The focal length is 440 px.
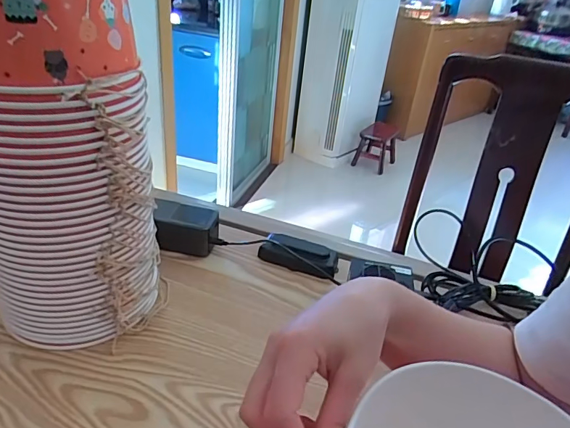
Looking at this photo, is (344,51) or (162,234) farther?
(344,51)

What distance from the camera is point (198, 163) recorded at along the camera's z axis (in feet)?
8.113

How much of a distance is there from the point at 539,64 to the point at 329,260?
31.11 inches

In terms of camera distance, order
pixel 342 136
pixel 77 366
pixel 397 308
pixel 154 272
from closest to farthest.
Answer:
pixel 397 308, pixel 77 366, pixel 154 272, pixel 342 136

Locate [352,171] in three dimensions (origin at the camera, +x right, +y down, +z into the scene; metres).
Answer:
(0.414, -0.259, 2.692)

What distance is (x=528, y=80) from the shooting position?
40.40 inches

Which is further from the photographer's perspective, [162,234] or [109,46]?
[162,234]

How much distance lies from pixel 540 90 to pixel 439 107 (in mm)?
228

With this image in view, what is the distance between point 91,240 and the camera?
397mm

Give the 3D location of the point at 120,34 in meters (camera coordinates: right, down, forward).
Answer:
(-0.130, -0.141, 0.346)

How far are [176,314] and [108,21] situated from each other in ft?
1.020

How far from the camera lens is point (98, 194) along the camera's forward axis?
0.379 m

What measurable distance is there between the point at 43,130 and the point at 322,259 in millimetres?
366

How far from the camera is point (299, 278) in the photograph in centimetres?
58.1

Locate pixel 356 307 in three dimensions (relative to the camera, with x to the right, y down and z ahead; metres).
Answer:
(0.049, 0.064, 0.302)

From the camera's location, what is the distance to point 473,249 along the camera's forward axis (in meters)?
1.130

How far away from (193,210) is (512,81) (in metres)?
0.837

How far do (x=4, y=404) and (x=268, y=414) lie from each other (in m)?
0.287

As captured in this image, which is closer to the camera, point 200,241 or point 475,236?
point 200,241

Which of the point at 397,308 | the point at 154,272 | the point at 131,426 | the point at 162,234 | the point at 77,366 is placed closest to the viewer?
the point at 397,308

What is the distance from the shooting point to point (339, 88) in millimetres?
2820

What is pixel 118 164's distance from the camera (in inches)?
14.77

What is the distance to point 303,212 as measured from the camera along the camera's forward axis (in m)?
2.298
